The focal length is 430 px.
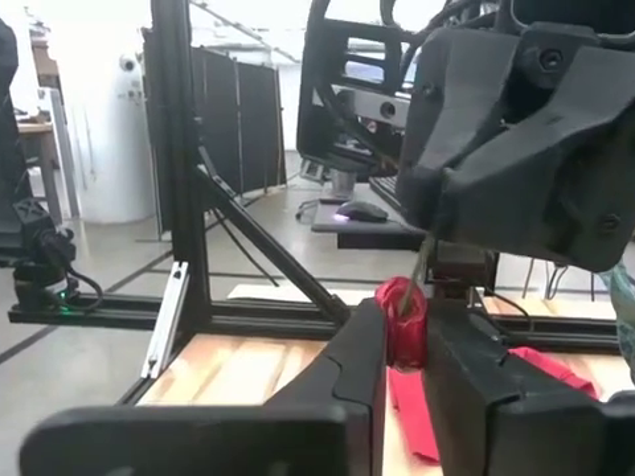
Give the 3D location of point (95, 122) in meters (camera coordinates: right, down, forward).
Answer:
(-1.886, -0.993, 3.866)

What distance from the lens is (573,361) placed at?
1.744ft

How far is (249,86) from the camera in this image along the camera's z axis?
4.738 m

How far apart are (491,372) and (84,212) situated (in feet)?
15.045

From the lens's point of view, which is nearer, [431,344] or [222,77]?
[431,344]

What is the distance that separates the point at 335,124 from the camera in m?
0.179

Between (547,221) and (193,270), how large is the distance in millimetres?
552

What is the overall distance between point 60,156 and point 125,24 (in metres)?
1.267

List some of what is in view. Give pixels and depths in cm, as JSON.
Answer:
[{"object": "small dark red toy fruit", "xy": [402, 321], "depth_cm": 9.6}]

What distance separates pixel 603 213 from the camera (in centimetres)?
11.1

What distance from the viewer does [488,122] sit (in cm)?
11.3

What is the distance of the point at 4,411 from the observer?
1.730 m

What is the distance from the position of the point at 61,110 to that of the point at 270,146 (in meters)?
2.034

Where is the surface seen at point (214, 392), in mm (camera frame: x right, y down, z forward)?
(-116, 177, 504)

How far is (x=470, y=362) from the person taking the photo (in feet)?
0.224

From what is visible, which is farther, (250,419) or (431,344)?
(431,344)

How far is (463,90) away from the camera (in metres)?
0.123

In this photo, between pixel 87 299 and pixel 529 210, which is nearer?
pixel 529 210
